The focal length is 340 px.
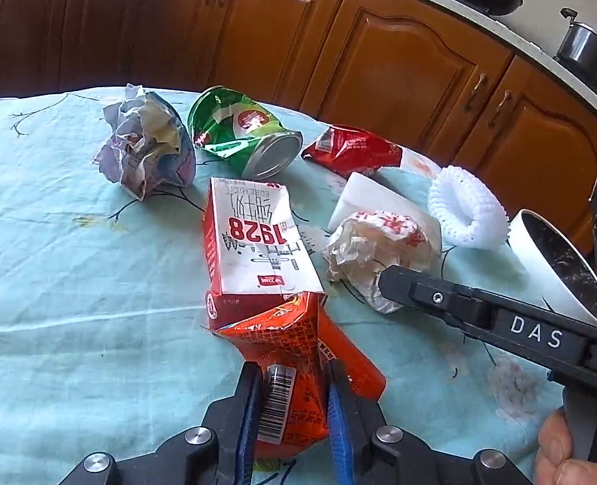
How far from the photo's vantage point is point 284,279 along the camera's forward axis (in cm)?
15.9

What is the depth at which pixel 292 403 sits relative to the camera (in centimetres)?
10.8

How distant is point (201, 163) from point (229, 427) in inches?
9.44

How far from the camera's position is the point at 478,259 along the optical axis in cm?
31.3

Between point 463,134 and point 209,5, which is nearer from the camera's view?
point 463,134

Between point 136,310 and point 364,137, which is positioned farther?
point 364,137

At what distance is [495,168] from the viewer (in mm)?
767

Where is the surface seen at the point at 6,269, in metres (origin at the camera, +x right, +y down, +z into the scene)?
(-0.174, 0.010, 0.150)

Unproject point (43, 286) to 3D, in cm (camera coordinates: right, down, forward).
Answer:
(-14.3, 2.0, 15.4)

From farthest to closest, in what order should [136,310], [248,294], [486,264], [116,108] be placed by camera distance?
[486,264] → [116,108] → [136,310] → [248,294]

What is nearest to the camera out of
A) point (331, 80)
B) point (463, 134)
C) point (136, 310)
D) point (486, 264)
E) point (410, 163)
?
point (136, 310)

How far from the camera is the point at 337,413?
86 millimetres

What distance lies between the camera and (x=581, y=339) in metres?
0.10

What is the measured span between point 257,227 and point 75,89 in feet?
4.64

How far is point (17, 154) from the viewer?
0.22 meters

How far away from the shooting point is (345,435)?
7.6 cm

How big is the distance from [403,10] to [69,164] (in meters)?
0.84

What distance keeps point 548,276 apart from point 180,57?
132.2 centimetres

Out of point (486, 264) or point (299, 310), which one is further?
point (486, 264)

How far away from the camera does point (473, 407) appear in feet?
0.59

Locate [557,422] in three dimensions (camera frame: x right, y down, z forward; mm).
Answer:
(135, 87, 121)

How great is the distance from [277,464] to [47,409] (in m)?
0.11

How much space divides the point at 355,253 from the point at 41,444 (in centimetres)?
19.6
